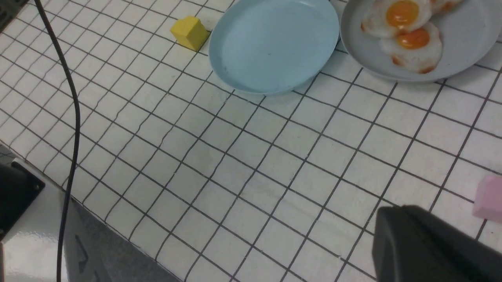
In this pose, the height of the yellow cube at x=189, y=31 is 0.038 metres.
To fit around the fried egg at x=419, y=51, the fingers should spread 0.062 metres.
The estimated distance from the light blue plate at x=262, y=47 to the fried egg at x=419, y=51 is 0.208 metres.
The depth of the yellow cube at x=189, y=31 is 0.523 metres.
